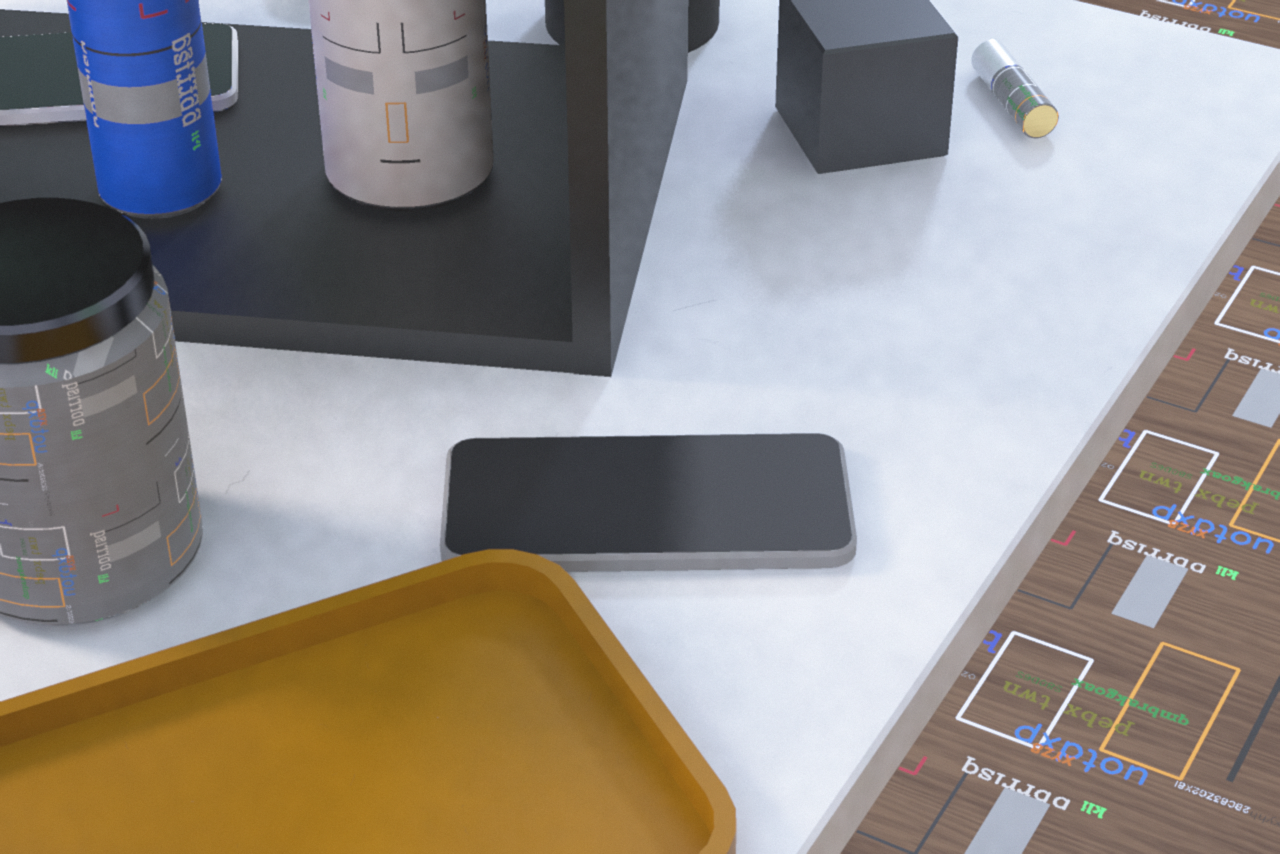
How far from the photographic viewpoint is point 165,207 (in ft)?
3.276

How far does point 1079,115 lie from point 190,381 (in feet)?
1.446

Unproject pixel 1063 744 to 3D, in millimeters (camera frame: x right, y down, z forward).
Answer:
(369, 276, 2040)

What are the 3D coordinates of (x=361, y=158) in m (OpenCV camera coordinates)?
(-0.118, -0.114, 0.993)

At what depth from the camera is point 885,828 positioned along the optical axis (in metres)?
1.962

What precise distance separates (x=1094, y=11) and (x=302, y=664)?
0.596m

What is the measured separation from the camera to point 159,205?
3.272ft

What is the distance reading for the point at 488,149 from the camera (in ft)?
3.340

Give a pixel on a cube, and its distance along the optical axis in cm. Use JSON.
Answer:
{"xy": [865, 80], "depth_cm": 103.8}

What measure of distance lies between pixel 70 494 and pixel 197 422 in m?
0.138

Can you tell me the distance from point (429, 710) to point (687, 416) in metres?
0.189

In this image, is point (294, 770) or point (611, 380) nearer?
point (294, 770)

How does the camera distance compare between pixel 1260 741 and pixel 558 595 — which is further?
pixel 1260 741

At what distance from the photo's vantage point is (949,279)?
0.994 metres

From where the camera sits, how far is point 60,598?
806mm

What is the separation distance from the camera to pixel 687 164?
3.510 feet

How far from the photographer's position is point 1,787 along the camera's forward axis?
0.755 metres

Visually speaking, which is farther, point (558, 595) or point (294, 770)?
point (558, 595)

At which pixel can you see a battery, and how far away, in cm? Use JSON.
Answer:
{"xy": [1015, 89], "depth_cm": 109.1}
